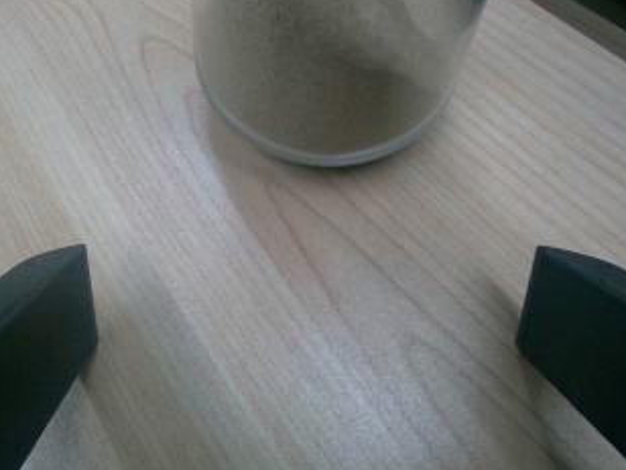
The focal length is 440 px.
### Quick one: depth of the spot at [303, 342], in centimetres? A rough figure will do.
Maybe 9 centimetres.

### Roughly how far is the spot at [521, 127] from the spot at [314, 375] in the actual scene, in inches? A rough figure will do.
About 3 inches.

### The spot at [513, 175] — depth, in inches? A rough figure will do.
Looks like 4 inches.

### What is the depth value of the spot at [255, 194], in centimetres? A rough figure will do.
It's 10 centimetres away.

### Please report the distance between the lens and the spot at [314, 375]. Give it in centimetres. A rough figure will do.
I'd say 9 centimetres.

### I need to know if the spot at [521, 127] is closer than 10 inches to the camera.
yes

